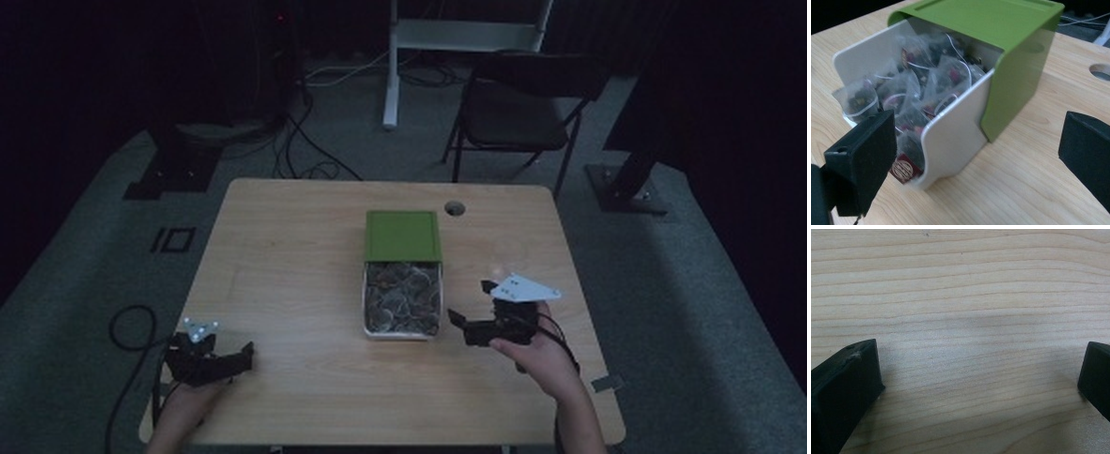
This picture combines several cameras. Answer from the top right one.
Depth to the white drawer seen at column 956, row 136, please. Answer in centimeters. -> 17.0 cm.
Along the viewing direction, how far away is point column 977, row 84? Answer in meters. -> 0.154 m.
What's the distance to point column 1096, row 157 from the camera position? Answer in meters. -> 0.074 m.
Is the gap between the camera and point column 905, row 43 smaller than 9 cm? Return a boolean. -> False
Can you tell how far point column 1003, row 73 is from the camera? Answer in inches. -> 6.7 in.
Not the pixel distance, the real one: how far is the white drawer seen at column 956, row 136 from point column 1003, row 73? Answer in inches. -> 2.6 in.
